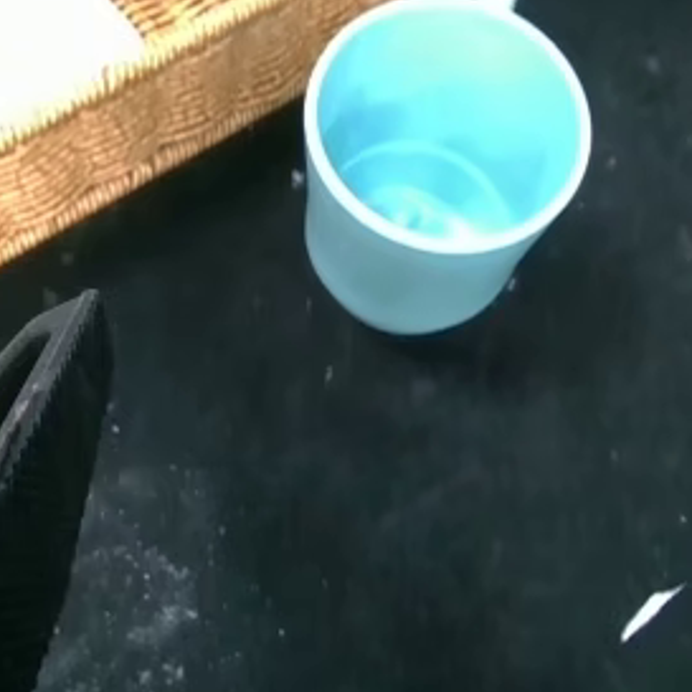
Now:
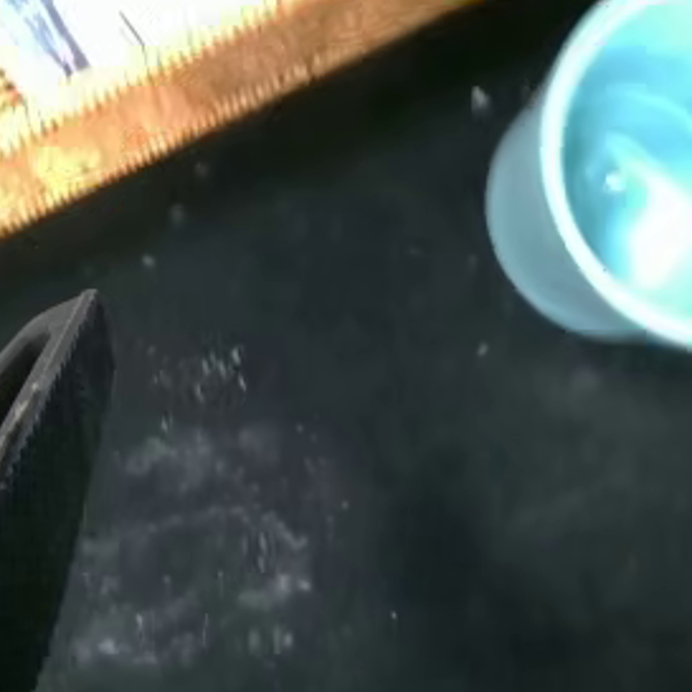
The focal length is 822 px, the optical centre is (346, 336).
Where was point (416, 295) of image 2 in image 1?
[265, 336]
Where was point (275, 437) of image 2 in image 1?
[150, 476]
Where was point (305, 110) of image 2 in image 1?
[153, 201]
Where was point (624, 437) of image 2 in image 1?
[467, 434]
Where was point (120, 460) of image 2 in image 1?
hidden
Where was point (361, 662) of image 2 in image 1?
[254, 685]
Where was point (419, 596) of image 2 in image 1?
[303, 609]
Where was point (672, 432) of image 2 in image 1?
[508, 423]
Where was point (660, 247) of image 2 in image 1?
hidden
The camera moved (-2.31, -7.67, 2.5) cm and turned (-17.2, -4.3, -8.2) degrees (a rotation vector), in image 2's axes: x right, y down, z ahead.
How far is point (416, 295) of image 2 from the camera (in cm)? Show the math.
Match in image 1: (265, 336)
Lens distortion: small
Corrected for the turn = (265, 336) rotated by (17.2, 4.3, 8.2) degrees = (344, 75)
Disparity in y = 75 - 295 = -220 px
Pixels from centre = 75 - 336 = -261 px
Depth = (focal length * move down - pixels from centre * move ahead) / disparity = (822 * (-7.67) - (-261) * 2.5) / (-220) = (-6304.74 - (-652.5)) / (-220) = -5652.24 / (-220) = 25.7 cm
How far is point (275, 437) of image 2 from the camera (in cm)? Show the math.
Match in image 1: (150, 476)
Lens distortion: small
Corrected for the turn = (150, 476) rotated by (17.2, 4.3, 8.2) degrees = (215, 203)
Disparity in y = 203 - 437 = -234 px
Pixels from centre = 203 - 336 = -133 px
Depth = (focal length * move down - pixels from centre * move ahead) / disparity = (822 * (-7.67) - (-133) * 2.5) / (-234) = (-6304.74 - (-332.5)) / (-234) = -5972.24 / (-234) = 25.5 cm
